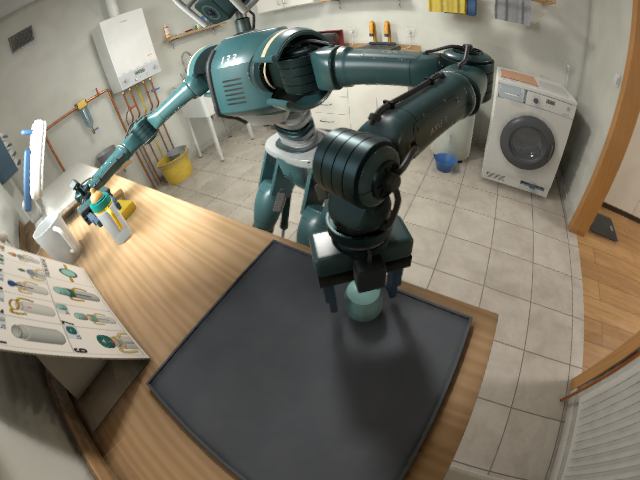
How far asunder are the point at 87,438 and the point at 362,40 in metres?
3.118

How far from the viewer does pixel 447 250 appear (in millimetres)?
1562

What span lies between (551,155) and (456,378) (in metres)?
2.039

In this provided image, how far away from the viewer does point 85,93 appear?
165.2cm

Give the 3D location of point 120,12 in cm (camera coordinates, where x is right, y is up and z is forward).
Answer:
(-188.3, 214.8, 153.7)

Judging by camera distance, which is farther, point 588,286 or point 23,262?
point 588,286

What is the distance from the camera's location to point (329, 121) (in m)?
2.600

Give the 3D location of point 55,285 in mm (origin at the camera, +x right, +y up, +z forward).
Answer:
(-544, -94, 390)

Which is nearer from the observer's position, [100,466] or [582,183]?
[100,466]

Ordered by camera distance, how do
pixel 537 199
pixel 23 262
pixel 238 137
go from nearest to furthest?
pixel 23 262
pixel 537 199
pixel 238 137

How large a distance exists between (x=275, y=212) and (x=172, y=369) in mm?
753

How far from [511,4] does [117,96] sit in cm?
337.7

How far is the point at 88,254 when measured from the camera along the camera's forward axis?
0.615m

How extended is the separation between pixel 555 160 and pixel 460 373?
2081 mm

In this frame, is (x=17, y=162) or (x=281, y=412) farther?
(x=17, y=162)

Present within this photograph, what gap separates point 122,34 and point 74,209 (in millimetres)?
1886

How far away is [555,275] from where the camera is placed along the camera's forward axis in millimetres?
1284

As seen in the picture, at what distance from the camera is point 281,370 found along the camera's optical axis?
0.354 metres

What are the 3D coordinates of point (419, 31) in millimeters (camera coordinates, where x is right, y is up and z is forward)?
(886, 1856, 1910)

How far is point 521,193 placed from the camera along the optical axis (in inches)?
71.82

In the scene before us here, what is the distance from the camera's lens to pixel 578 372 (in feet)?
2.859

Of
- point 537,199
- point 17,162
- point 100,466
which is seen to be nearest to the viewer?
point 100,466

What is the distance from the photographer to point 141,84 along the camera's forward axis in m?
2.111
